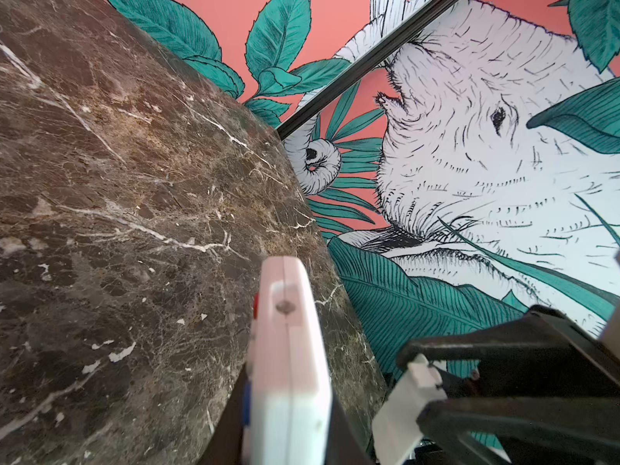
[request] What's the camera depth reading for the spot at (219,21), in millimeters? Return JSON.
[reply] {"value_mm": 489}
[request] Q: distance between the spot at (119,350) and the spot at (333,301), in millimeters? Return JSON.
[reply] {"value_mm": 449}
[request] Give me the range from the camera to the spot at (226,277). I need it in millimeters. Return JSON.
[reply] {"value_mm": 324}
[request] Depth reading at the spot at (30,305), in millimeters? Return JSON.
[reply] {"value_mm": 151}
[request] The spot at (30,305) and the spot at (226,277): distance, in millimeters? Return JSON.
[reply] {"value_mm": 189}
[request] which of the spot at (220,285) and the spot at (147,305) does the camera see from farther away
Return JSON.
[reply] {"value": "spot at (220,285)"}
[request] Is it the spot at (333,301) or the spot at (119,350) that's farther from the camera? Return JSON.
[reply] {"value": "spot at (333,301)"}
